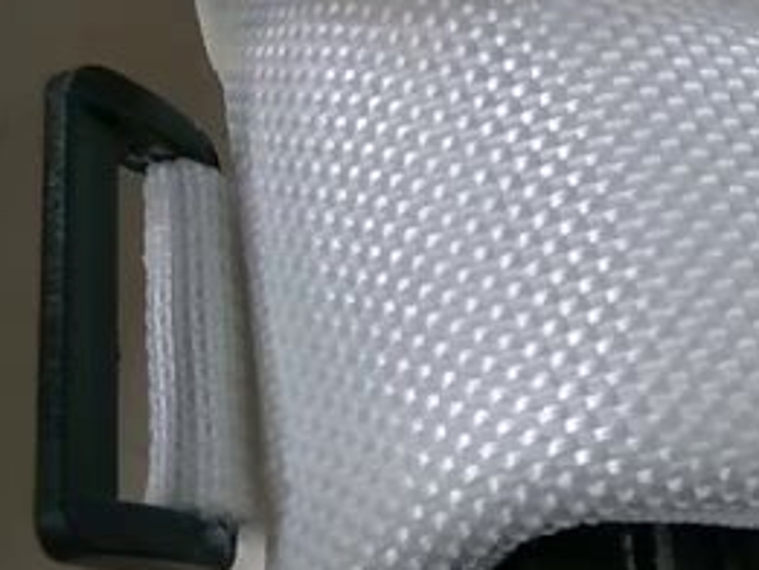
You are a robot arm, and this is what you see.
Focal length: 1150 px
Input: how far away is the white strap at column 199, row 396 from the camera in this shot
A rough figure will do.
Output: Approximately 0.08 m
